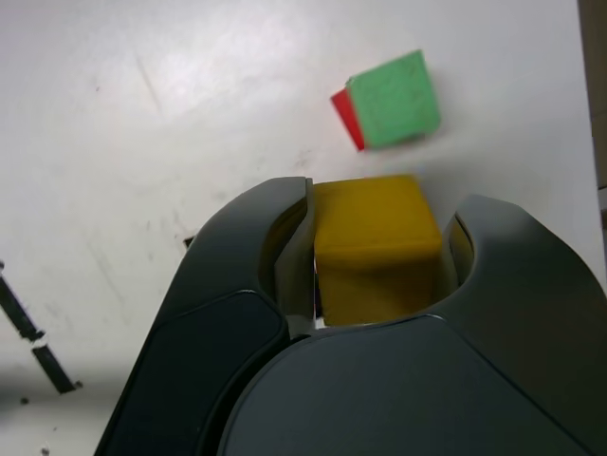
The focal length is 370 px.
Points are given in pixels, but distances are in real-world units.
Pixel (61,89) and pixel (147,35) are 0.080 m apart.
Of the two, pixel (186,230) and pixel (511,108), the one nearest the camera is pixel (511,108).
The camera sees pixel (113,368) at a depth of 0.352 m.
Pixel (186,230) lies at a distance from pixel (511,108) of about 0.264 m.
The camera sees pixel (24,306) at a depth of 0.336 m.
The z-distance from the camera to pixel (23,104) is 0.282 m.
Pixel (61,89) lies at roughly 0.277 m from the camera.
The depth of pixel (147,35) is 0.262 m.
